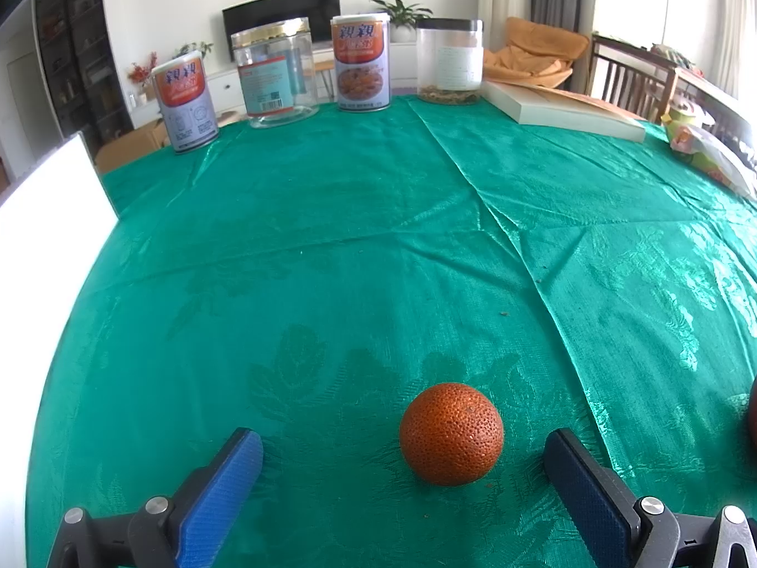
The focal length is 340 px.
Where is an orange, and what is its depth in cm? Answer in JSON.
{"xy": [451, 435], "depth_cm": 8.7}
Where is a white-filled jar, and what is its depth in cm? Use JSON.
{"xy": [448, 45], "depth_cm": 28.5}
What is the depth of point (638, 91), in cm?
121.2
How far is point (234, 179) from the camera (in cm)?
23.6
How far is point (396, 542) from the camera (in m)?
0.09
